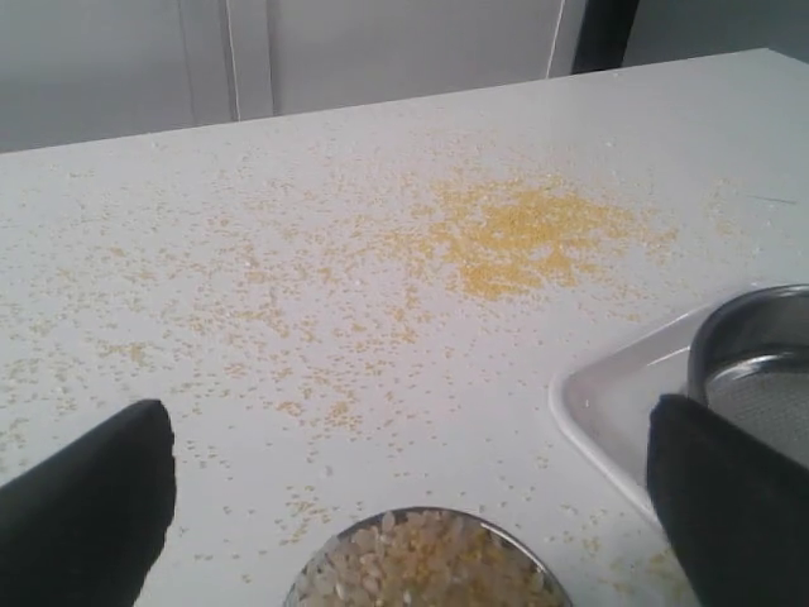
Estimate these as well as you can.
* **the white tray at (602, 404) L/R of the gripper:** right
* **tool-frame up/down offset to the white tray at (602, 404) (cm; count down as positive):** 9
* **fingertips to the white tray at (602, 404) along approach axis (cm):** 15
